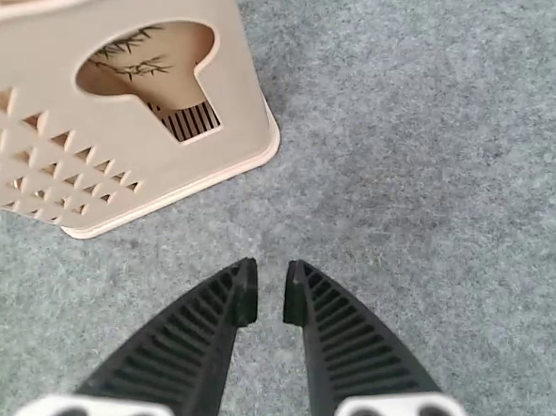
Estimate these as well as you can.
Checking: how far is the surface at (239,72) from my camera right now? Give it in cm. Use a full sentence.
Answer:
Relative to the camera, the surface at (239,72) sits at a depth of 18.4 centimeters.
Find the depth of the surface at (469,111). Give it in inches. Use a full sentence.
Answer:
Along the camera's viewing axis, the surface at (469,111) is 9.8 inches out.
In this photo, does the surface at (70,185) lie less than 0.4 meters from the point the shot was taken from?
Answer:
yes
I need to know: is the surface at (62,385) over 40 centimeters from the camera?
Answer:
no
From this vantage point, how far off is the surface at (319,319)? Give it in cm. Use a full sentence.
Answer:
The estimated depth of the surface at (319,319) from the camera is 10.3 centimeters.
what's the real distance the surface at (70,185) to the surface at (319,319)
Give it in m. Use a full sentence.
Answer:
The segment joining the surface at (70,185) and the surface at (319,319) has a length of 0.160 meters.
